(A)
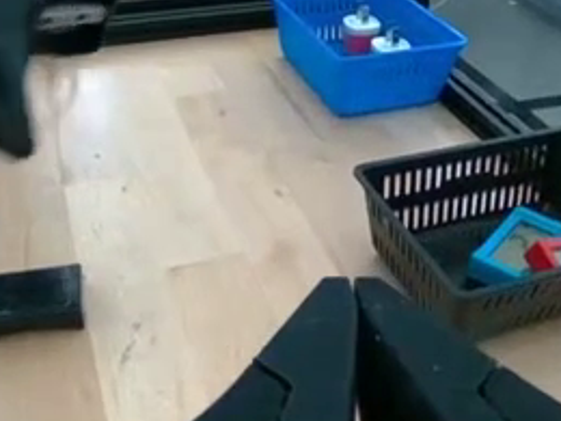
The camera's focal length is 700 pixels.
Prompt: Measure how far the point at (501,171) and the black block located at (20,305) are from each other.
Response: 28.4 centimetres

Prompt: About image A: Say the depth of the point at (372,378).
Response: 8.7 centimetres

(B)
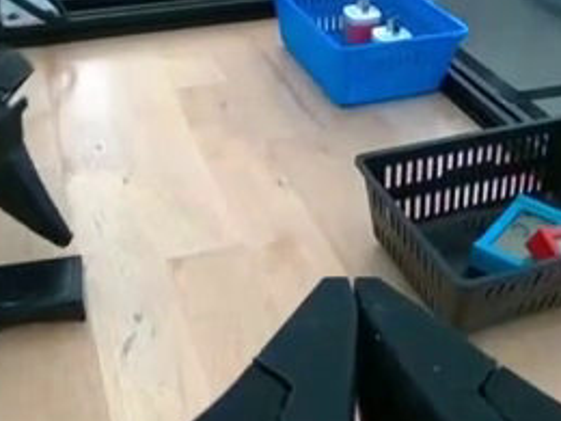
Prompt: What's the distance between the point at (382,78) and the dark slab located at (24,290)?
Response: 30.5 centimetres

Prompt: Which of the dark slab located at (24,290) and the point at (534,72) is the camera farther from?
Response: The point at (534,72)

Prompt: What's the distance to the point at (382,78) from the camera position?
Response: 52.8 centimetres

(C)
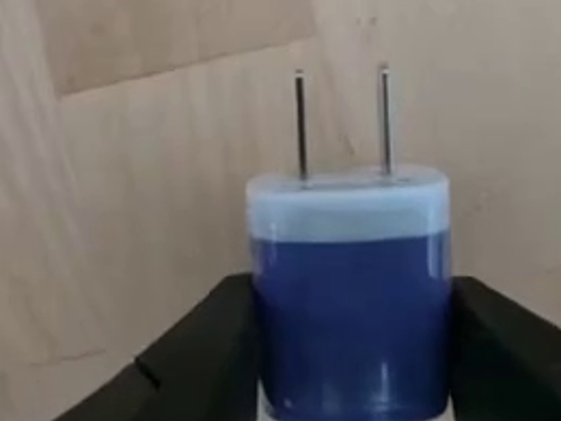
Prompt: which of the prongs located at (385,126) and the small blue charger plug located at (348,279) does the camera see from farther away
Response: The prongs

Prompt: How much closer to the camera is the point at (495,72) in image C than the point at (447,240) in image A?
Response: 29.3 centimetres

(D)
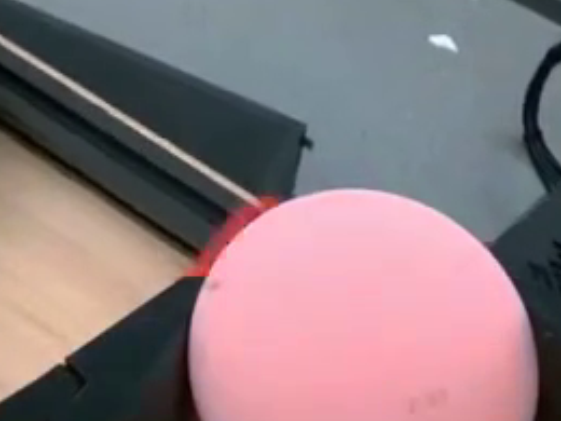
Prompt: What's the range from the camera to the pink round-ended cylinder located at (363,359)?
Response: 8.6 centimetres

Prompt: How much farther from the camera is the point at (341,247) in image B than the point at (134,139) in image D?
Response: 18.9 centimetres

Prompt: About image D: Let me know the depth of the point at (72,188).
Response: 23.2 centimetres

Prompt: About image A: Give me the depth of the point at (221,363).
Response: 34.4 centimetres

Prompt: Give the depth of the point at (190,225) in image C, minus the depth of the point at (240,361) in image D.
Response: 4.0 centimetres

